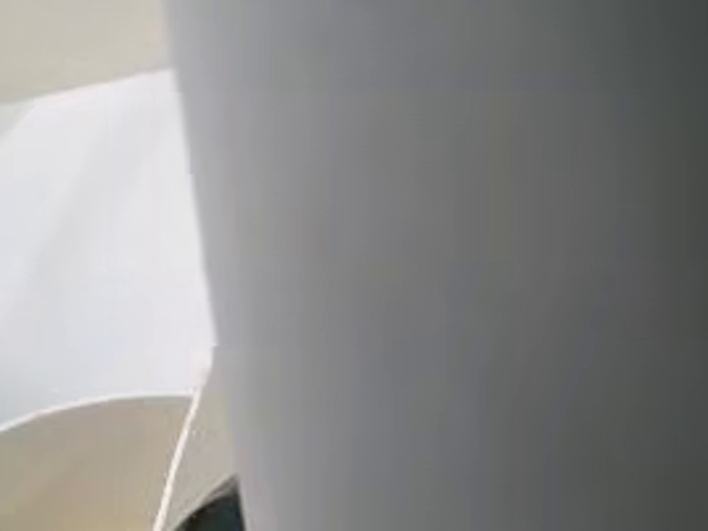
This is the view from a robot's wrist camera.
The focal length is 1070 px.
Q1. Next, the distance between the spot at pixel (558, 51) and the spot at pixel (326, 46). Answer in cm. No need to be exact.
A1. 1 cm

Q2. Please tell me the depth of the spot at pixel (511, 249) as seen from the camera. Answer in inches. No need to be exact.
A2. 2 in

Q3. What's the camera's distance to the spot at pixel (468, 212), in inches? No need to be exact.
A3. 2 in

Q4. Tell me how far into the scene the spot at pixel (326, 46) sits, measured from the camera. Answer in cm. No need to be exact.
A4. 5 cm

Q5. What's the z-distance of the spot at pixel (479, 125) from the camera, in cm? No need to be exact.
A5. 5 cm

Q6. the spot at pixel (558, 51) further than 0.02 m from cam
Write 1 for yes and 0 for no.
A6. 1

